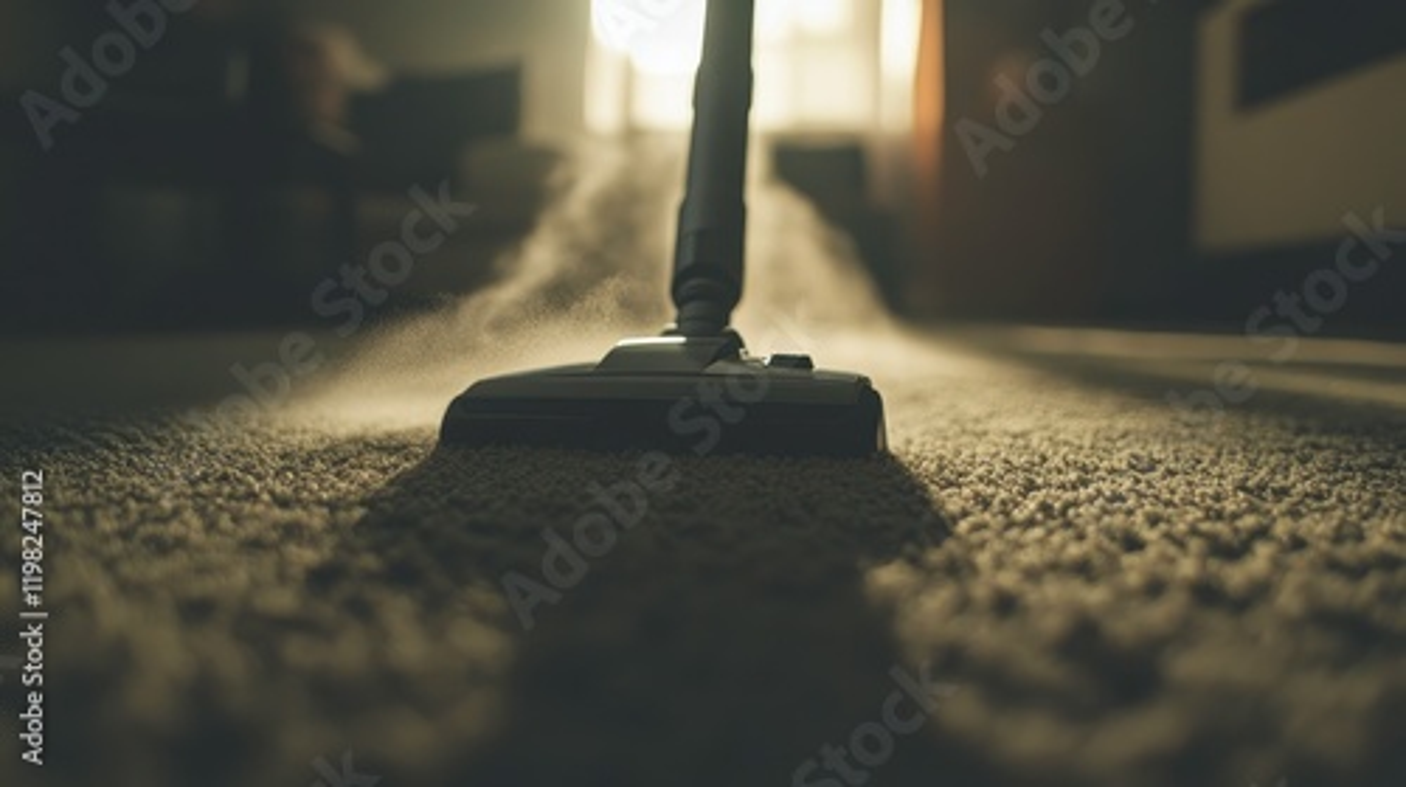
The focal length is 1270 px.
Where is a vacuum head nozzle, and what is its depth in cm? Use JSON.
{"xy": [679, 406], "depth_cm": 75.8}
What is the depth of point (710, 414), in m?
0.759
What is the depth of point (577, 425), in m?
0.767
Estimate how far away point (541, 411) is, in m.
0.770
